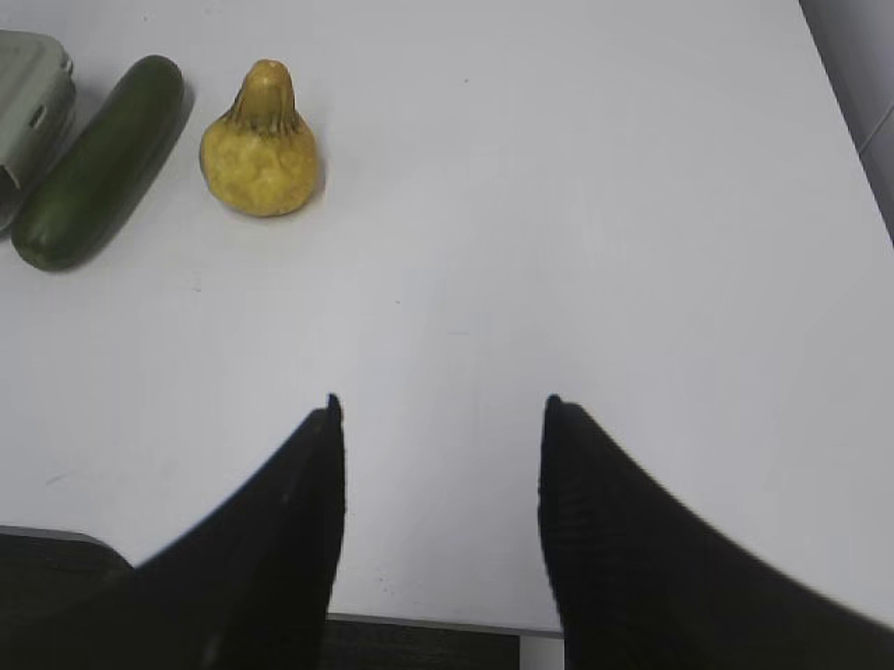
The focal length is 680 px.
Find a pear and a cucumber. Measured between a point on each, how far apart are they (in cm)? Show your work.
Pear: pixel (261, 141), depth ≈ 38.4 cm
Cucumber: pixel (99, 166), depth ≈ 39.6 cm
Offset across the image ≈ 9.6 cm
Depth offset = 39.6 - 38.4 = 1.2 cm
Total distance = sqrt(offset across the image^2 + depth offset^2) = sqrt(9.6^2 + 1.2^2) = 9.7 cm
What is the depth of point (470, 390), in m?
0.372
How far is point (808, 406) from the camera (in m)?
0.377
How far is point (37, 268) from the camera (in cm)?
39.9
